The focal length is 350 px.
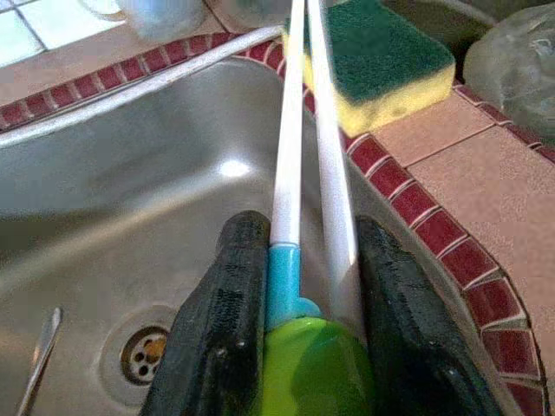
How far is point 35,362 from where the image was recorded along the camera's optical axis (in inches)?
12.83

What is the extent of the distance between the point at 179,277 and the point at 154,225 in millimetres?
68

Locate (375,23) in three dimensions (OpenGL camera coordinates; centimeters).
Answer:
(6.1, 11.6, -21.8)

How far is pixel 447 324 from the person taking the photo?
0.199ft

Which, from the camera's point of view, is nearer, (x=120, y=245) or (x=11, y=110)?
(x=11, y=110)

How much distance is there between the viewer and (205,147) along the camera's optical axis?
349 mm

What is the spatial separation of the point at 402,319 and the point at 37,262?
400 mm

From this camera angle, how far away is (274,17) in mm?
251

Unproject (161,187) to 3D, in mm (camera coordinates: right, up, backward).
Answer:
(-123, 21, -370)

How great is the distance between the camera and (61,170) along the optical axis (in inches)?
11.98

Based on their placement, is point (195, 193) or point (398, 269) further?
point (195, 193)

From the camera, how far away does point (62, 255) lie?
36.2cm

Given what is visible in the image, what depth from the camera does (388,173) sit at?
18.9 centimetres

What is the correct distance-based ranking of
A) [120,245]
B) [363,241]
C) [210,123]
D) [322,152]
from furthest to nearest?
[120,245]
[210,123]
[322,152]
[363,241]

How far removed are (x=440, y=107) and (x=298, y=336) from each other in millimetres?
185

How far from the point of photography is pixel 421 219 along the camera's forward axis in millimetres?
173

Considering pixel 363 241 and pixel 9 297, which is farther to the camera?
pixel 9 297

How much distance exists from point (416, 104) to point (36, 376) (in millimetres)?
389

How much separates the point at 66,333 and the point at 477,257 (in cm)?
36.0

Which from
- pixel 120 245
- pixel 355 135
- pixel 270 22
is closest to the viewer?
pixel 355 135

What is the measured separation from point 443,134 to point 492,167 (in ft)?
0.104

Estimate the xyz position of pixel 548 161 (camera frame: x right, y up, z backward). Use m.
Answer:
(0.139, 0.023, -0.176)

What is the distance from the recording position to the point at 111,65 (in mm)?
284
